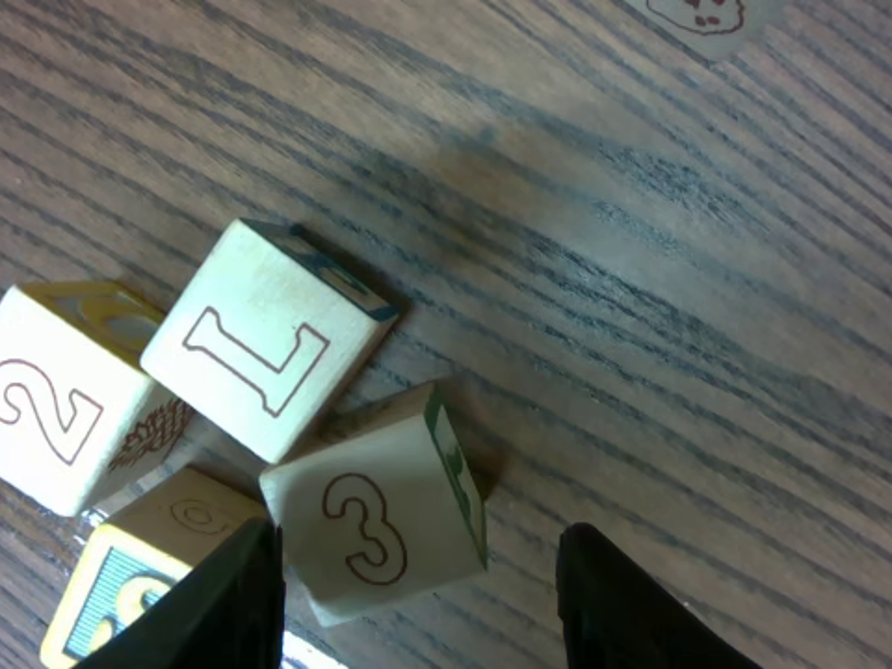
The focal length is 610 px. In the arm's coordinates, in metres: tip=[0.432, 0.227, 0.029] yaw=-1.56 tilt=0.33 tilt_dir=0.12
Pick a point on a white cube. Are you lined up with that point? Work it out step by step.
White cube: pixel (277, 324)
Spot straight below the gripper: (435, 542)
Gap right in the picture ≈ -0.026 m
Gap up in the picture ≈ 0.035 m
Picture right, in the arm's axes = (cos(yaw), sin(yaw)) = (cos(-1.56), sin(-1.56)) = (0.011, -1.000)
Picture up, in the arm's axes = (-sin(yaw), cos(yaw)) = (1.000, 0.011)
Move = gap right × picture right + gap up × picture up = -0.026 × (0.011, -1.000) + 0.035 × (1.000, 0.011) = (0.035, 0.026) m
Goal = tip + move = (0.432, 0.227) + (0.035, 0.026) = (0.467, 0.253) m
Length of the move = √(0.035² + 0.026²) = 0.044 m
Lined up (within 0.02 m)? 0.044 ≥ 0.02, so no
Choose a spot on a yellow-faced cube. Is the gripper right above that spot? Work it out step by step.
Yellow-faced cube: pixel (58, 415)
Spot straight below the gripper: (435, 542)
Gap right in the picture ≈ -0.064 m
Gap up in the picture ≈ 0.020 m
Picture right, in the arm's axes = (cos(yaw), sin(yaw)) = (cos(-1.56), sin(-1.56)) = (0.011, -1.000)
Picture up, in the arm's axes = (-sin(yaw), cos(yaw)) = (1.000, 0.011)
Move = gap right × picture right + gap up × picture up = -0.064 × (0.011, -1.000) + 0.020 × (1.000, 0.011) = (0.019, 0.064) m
Goal = tip + move = (0.432, 0.227) + (0.019, 0.064) = (0.451, 0.291) m
Length of the move = √(0.019² + 0.064²) = 0.067 m
Lined up (within 0.02 m)? 0.067 ≥ 0.02, so no
